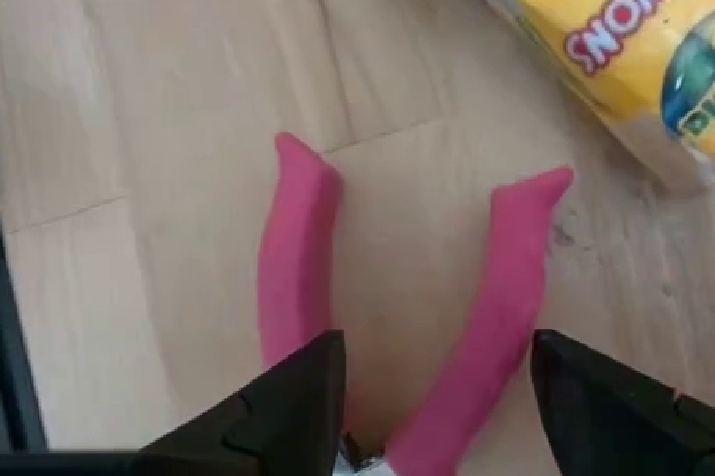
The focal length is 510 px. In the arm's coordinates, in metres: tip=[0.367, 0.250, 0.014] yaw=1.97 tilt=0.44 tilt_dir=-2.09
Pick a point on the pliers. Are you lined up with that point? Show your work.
Pliers: pixel (481, 343)
Going straight down, the gripper lands at: (447, 343)
Error right in the image ~ 0.009 m
Error up in the image ~ 0.003 m
Image right, in the arm's axes = (cos(yaw), sin(yaw)) = (cos(1.97), sin(1.97)) = (-0.389, 0.921)
Image up, in the arm's axes = (-sin(yaw), cos(yaw)) = (-0.921, -0.389)
Move = error right * image right + error up * image up = 0.009 * (-0.389, 0.921) + 0.003 * (-0.921, -0.389) = (-0.006, 0.007) m
Goal = tip + move = (0.367, 0.250) + (-0.006, 0.007) = (0.361, 0.257) m
Length of the move = sqrt((-0.006)**2 + 0.007**2) = 0.009 m
Lined up (within 0.02 m)? 0.009 < 0.02, so yes
